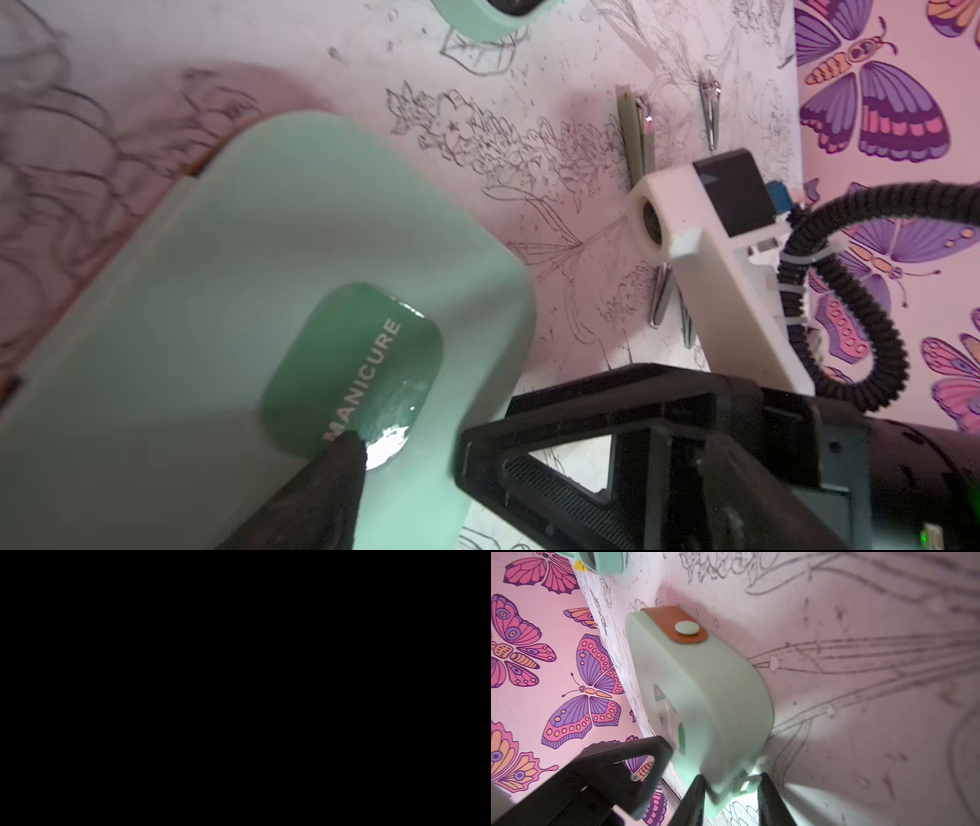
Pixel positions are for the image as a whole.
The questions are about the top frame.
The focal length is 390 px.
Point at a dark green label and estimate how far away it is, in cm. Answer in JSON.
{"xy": [356, 364], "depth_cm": 10.4}
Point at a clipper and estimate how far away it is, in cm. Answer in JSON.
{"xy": [634, 135], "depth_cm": 22.8}
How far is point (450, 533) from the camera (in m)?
0.12
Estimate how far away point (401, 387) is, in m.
0.11
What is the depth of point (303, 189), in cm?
9.9
